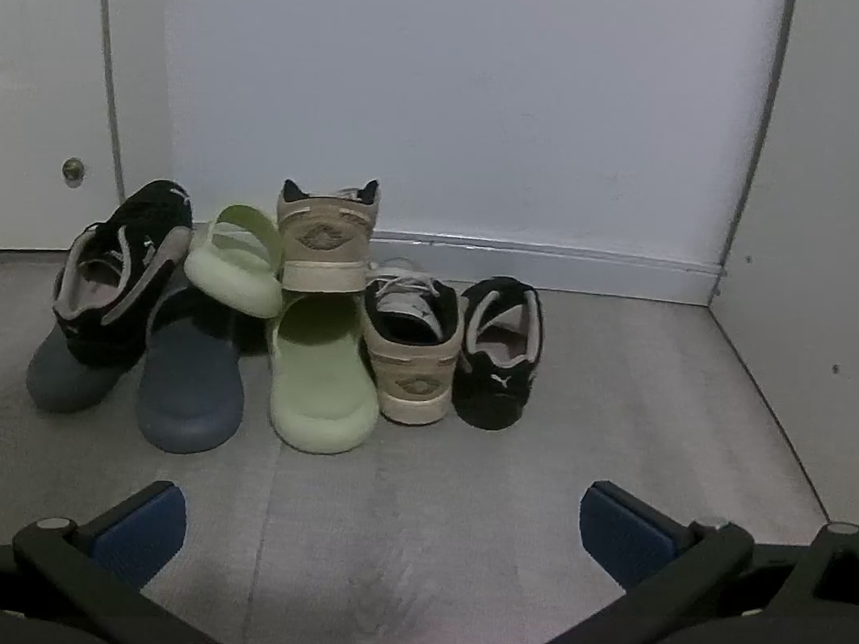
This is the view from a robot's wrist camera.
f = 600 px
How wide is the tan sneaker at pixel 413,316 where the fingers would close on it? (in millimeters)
83 millimetres

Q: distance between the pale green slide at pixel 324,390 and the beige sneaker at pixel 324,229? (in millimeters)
147 millimetres

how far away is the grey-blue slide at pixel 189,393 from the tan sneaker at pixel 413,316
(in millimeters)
219 millimetres

